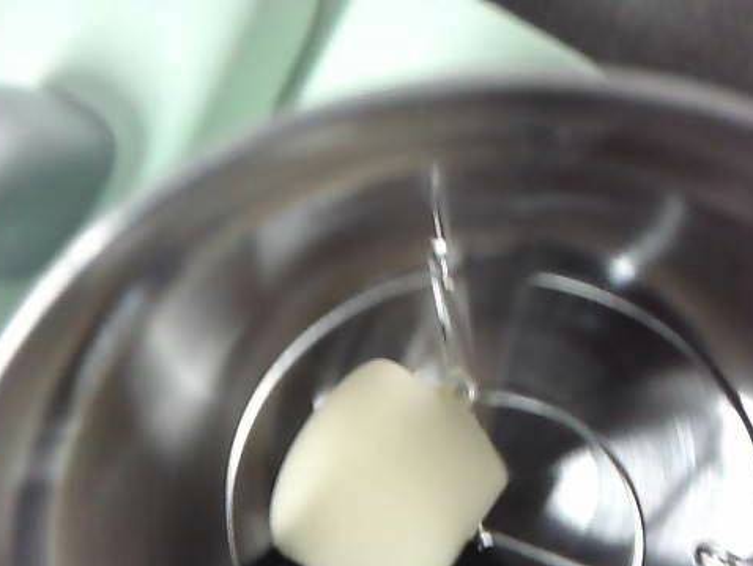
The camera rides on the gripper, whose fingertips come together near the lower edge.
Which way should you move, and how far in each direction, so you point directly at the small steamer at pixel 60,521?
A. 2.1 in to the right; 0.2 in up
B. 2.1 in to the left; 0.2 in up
B

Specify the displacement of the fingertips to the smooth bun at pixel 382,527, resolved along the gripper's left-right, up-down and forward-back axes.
0.0 in to the right; 0.6 in up; 0.7 in back.

